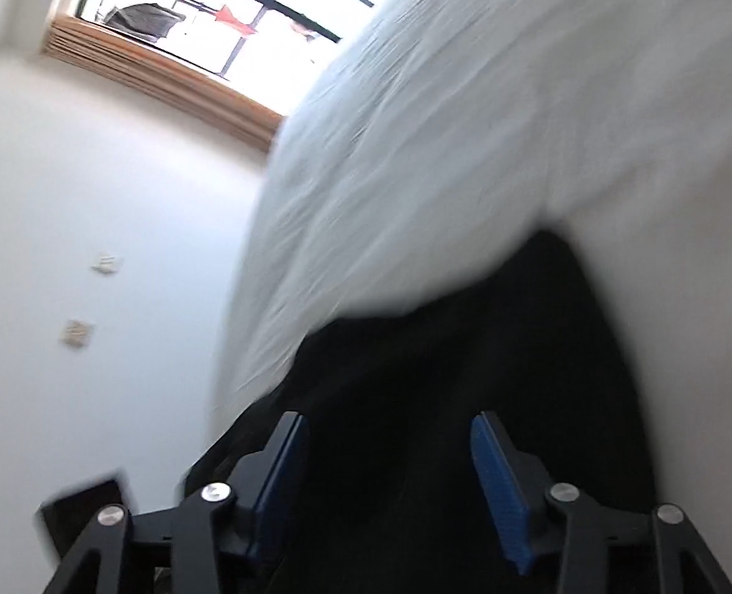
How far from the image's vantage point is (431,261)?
25.1 cm

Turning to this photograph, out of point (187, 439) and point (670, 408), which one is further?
point (187, 439)

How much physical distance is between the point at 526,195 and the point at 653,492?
169 millimetres

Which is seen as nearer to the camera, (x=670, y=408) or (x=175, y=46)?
(x=670, y=408)

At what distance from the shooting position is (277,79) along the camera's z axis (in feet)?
8.54

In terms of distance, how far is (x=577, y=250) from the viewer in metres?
0.16

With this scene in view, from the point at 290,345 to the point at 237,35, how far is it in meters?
3.05

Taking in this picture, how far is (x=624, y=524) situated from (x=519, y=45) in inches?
13.72

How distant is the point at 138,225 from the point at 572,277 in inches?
65.16

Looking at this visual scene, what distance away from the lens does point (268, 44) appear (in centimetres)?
249.3

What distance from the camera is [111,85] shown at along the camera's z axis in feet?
5.04

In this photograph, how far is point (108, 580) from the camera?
0.04 m

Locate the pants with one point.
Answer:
[451, 387]

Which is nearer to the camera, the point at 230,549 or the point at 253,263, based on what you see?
the point at 230,549

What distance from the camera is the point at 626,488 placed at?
0.10m

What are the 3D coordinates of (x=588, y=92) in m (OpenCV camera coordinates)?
(0.137, -0.132, 0.185)

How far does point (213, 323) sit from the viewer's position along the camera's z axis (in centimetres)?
142.7

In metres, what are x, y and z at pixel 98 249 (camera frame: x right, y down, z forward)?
(-1.059, -0.202, 1.233)
